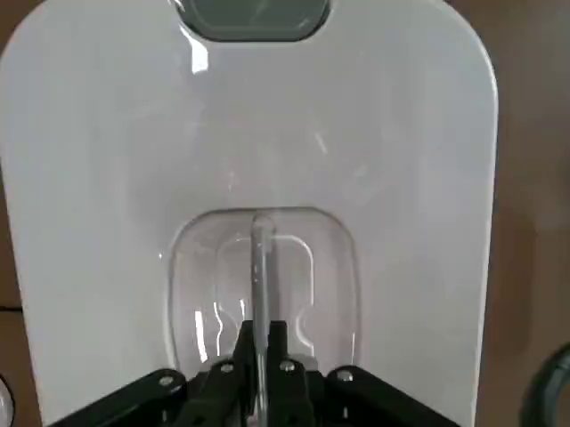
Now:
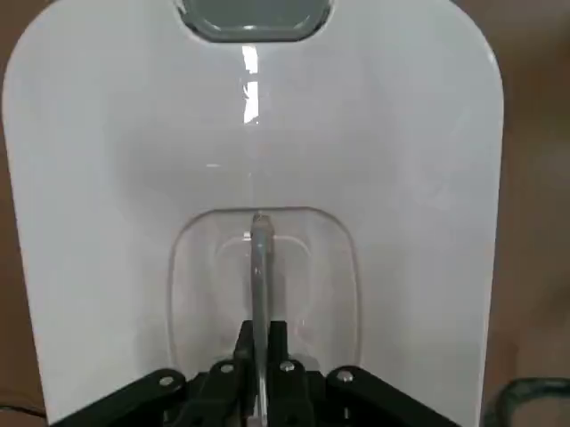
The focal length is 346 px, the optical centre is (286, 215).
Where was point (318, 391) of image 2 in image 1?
on the gripper
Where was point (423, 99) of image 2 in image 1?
out of view
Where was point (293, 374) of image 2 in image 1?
on the gripper
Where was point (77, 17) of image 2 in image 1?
out of view
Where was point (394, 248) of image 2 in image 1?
out of view
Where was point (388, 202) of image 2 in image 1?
out of view
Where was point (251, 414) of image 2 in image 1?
on the gripper
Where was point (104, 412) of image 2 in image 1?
on the gripper
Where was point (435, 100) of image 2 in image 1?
out of view
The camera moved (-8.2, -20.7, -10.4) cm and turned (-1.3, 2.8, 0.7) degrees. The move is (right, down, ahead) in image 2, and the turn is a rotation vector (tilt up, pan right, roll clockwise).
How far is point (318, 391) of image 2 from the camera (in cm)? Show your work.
Match in image 1: it moves with the camera, so can't triangulate
Estimated depth ≈ 10.3 cm
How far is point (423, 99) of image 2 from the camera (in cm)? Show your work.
Match in image 1: out of view, so can't triangulate
Estimated depth ≈ 15.2 cm
